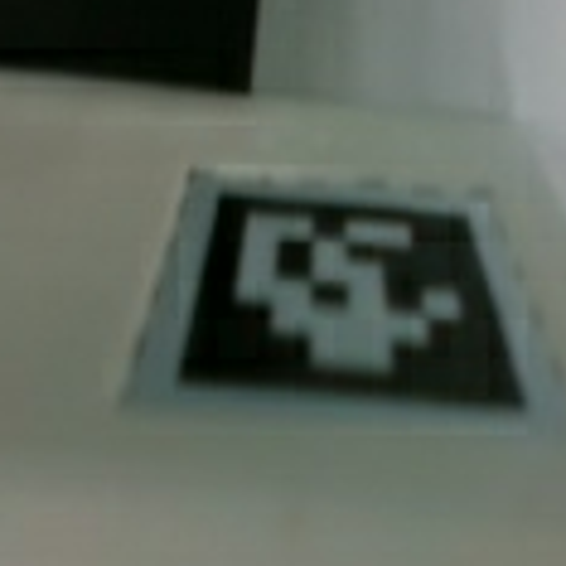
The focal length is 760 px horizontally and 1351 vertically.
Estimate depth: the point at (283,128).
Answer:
Approx. 7 centimeters.
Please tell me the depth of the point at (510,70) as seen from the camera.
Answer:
Approx. 8 centimeters.
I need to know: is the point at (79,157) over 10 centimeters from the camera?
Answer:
Nope.
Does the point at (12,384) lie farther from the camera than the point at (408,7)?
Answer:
Nope.
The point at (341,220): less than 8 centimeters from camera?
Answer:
Yep.
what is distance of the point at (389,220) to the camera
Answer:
Approx. 6 centimeters.
